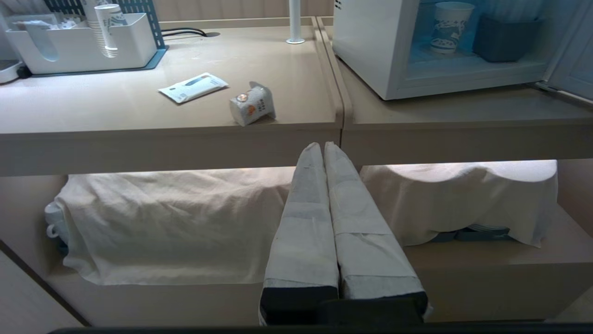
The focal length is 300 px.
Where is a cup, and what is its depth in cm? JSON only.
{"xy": [253, 104], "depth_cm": 51.0}
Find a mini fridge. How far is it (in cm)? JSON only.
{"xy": [366, 55], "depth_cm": 62.0}
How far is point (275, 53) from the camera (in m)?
0.841
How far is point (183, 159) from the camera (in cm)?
58.5
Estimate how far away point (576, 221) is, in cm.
98.7
